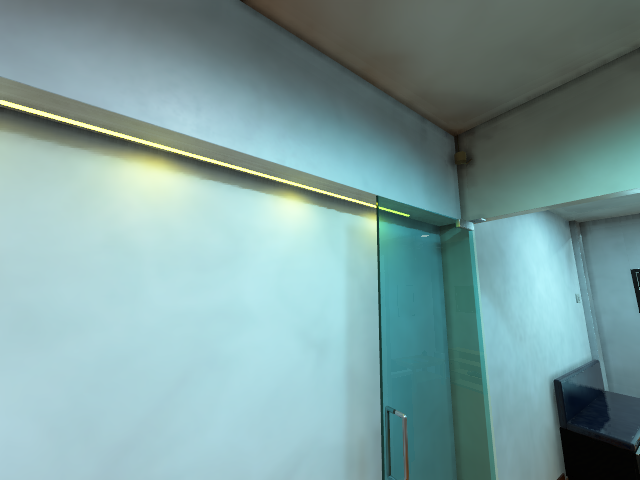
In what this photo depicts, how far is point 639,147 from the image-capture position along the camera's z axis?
1.09 meters

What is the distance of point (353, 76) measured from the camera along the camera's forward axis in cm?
129.0

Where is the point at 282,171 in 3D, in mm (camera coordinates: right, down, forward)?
(-149, -273, 1029)

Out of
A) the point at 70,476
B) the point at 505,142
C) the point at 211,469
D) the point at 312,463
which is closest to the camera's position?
the point at 70,476

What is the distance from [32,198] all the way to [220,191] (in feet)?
1.63

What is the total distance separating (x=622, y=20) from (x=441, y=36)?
0.69 metres

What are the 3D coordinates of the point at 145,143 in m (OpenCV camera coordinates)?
(-0.568, -0.314, 0.840)

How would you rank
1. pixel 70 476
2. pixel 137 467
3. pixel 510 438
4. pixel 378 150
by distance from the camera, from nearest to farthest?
pixel 70 476
pixel 137 467
pixel 378 150
pixel 510 438

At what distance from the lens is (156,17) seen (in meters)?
0.80

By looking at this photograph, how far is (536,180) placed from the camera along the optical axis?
1.38 metres

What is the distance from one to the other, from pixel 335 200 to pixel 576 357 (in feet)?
12.39

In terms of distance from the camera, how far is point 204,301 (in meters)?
0.90

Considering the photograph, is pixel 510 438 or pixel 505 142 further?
pixel 510 438

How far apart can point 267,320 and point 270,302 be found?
0.07 metres

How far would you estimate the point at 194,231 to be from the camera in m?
0.92

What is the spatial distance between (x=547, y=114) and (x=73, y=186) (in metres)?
2.09

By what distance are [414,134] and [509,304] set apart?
1.77 m

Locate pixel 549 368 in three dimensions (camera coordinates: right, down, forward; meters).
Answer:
(2.259, 1.265, 2.541)

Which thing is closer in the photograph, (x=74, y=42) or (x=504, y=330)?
(x=74, y=42)

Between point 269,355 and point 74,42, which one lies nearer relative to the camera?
point 74,42

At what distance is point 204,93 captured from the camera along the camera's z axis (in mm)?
851

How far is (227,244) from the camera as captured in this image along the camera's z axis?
0.97 metres

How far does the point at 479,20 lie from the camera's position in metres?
1.04
